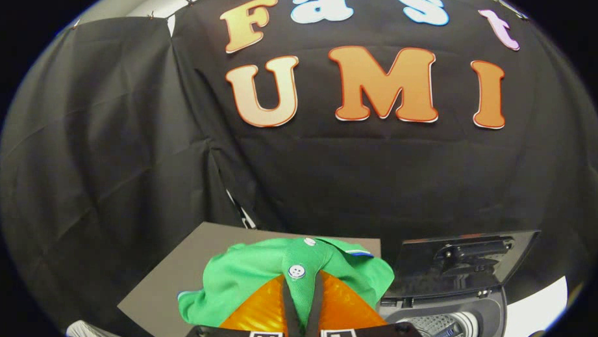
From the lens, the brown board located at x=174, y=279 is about 12.8 in away.
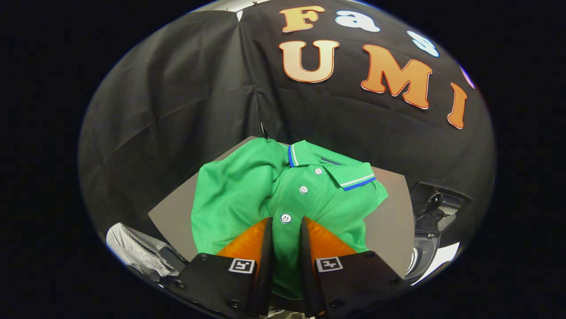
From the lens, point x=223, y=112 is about 25.6 in away.
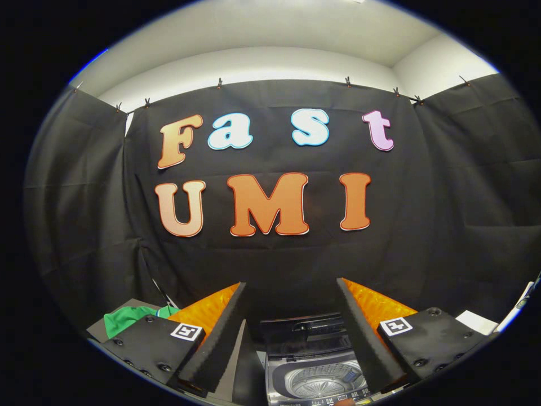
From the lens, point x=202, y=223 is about 35.0 in away.
